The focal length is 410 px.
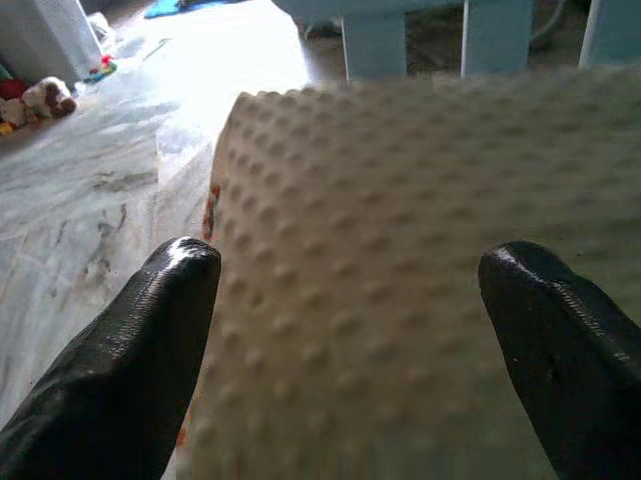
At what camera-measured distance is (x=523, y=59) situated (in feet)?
1.002

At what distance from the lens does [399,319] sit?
6.48 inches

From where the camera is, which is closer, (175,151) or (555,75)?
(555,75)

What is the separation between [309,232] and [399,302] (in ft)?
0.181

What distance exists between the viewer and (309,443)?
0.152m

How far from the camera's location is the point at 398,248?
0.183 metres

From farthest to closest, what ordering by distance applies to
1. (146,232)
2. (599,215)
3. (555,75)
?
(146,232) > (555,75) > (599,215)

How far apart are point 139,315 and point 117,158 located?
1.195 metres

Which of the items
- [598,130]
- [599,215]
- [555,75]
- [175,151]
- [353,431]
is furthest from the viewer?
[175,151]

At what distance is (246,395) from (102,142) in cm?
124.3

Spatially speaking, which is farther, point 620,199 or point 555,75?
point 555,75

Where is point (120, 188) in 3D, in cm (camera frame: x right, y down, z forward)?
(-51.2, -12.6, 101.0)

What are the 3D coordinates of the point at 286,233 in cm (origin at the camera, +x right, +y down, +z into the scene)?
(-2.0, -0.3, 20.0)

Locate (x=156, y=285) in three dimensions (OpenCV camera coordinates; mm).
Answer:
(-31, 8, 74)

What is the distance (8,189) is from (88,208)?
1.007ft

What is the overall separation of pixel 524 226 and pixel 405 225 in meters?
0.052

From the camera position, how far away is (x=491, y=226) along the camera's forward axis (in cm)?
18.4

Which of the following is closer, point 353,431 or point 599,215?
point 353,431

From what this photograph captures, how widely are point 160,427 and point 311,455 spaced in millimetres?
98

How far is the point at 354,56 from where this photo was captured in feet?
1.000

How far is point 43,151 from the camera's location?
1204mm

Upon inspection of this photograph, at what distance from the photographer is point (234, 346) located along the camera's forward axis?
0.571ft

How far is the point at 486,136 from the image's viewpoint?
22.4cm
